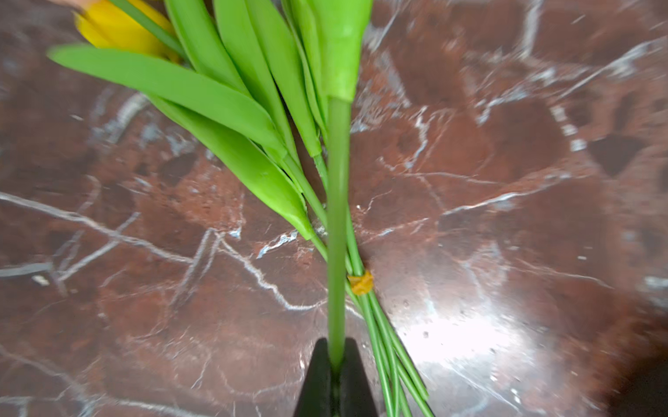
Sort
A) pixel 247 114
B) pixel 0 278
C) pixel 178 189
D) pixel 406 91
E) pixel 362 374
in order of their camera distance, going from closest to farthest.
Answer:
pixel 362 374 < pixel 247 114 < pixel 406 91 < pixel 178 189 < pixel 0 278

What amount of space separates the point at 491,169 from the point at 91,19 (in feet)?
0.720

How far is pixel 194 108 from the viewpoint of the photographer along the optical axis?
5.33 inches

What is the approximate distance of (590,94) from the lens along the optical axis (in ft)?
0.514

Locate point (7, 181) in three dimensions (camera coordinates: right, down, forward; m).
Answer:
(-0.210, -0.017, 0.192)

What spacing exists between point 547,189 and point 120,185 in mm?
258

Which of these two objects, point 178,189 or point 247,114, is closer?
point 247,114

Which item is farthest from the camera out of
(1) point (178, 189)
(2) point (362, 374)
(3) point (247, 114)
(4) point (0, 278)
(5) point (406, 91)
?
(4) point (0, 278)

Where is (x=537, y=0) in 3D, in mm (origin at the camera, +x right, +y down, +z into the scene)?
(109, -105, 150)

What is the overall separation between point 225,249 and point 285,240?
0.128 feet

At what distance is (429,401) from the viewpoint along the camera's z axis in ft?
0.651

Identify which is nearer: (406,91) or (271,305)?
(406,91)

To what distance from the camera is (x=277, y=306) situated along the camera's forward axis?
0.194 metres

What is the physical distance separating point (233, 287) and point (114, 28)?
0.481ft

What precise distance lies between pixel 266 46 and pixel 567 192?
0.606ft

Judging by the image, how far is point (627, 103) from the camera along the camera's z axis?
0.156 meters

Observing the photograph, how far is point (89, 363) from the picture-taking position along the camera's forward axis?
21.2 cm

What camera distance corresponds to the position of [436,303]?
0.609ft

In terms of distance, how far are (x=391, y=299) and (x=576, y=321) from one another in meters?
0.113

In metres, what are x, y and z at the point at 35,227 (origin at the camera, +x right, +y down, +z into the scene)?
(-0.195, 0.011, 0.196)

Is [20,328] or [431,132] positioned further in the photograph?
[20,328]

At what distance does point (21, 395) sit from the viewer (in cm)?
22.2

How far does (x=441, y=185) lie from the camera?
17.2 centimetres
